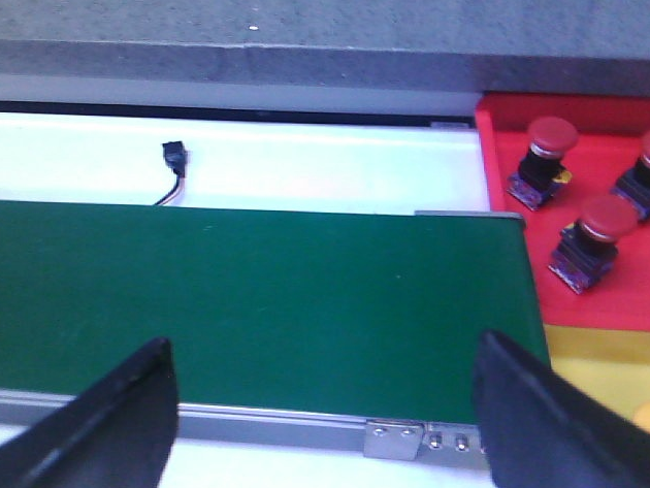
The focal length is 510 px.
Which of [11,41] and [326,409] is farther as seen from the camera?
[11,41]

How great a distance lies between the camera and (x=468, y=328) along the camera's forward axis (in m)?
0.319

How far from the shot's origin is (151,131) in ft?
1.759

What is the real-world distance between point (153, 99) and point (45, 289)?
26.6cm

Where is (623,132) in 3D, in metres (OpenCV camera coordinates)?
(0.290, -0.108, 0.497)

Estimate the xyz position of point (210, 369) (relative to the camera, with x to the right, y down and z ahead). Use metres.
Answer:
(-0.069, 0.076, 0.308)

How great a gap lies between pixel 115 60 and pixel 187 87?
0.229ft

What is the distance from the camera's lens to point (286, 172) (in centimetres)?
49.5

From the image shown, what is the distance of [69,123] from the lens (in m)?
0.547

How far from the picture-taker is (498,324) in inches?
12.61

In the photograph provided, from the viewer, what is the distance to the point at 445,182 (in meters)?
0.481

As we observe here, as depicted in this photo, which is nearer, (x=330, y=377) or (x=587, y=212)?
(x=330, y=377)

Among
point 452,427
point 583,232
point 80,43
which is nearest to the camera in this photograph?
point 452,427

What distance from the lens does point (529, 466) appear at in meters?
0.084

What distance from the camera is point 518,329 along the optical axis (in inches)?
12.52

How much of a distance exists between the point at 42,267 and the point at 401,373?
0.832ft

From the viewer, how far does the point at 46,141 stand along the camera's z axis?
0.532 metres

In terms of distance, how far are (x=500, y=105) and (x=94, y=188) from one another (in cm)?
39.8

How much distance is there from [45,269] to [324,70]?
286 millimetres

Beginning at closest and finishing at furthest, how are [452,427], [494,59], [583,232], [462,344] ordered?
1. [452,427]
2. [462,344]
3. [583,232]
4. [494,59]

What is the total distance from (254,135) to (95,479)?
480 millimetres

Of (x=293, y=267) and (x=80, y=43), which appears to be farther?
(x=80, y=43)

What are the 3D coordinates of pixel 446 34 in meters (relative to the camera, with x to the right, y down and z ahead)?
(0.109, -0.188, 0.455)
